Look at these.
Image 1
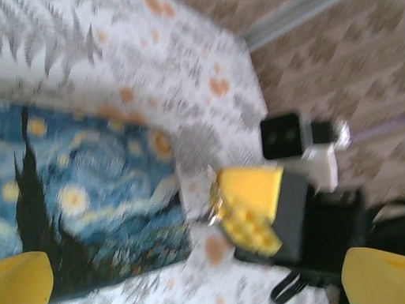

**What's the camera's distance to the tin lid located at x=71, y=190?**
Around 0.207 metres

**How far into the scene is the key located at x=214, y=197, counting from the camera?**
Around 0.192 metres

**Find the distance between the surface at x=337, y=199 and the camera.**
Around 0.224 metres

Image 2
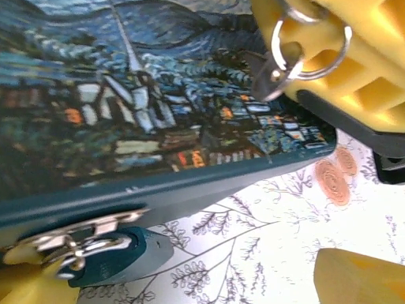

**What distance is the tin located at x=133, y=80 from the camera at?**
Around 0.058 metres

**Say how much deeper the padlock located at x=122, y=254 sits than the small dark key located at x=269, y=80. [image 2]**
Around 0.020 metres

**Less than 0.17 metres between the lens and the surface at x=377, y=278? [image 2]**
Yes

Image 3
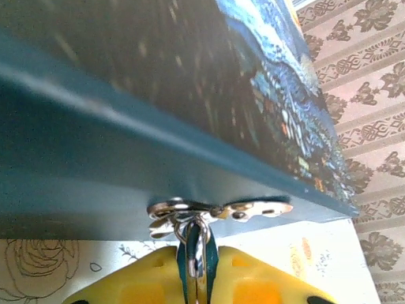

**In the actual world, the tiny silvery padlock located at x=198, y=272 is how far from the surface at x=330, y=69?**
Around 0.650 metres

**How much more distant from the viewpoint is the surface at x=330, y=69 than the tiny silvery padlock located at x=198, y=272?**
Around 0.562 metres

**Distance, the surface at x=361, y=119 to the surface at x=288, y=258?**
Around 0.447 metres

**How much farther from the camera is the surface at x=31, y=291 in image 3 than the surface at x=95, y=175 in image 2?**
0.039 metres

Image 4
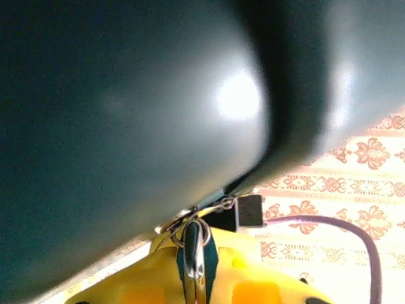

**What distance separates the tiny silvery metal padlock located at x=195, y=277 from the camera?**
Around 0.072 metres

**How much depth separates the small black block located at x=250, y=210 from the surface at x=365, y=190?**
Around 0.424 metres

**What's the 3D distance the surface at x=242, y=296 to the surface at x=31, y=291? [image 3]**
Around 0.059 metres

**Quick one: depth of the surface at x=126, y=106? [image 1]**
Around 0.383 metres

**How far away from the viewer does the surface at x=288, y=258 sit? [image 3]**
Around 0.249 metres

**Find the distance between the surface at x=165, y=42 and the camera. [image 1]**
Around 0.501 metres

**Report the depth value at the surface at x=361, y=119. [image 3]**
Around 0.599 metres

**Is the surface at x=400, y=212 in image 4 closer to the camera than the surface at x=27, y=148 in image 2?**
No

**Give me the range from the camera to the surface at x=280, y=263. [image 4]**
Around 0.621 metres

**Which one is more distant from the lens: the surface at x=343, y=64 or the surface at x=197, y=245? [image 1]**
The surface at x=343, y=64

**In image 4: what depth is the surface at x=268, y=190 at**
Around 0.650 metres

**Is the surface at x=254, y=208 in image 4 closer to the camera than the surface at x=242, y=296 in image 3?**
No

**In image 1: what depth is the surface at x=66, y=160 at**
Around 0.211 metres

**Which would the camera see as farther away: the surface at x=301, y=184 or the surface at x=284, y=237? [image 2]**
The surface at x=301, y=184

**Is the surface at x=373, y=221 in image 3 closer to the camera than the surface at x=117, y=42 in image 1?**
No

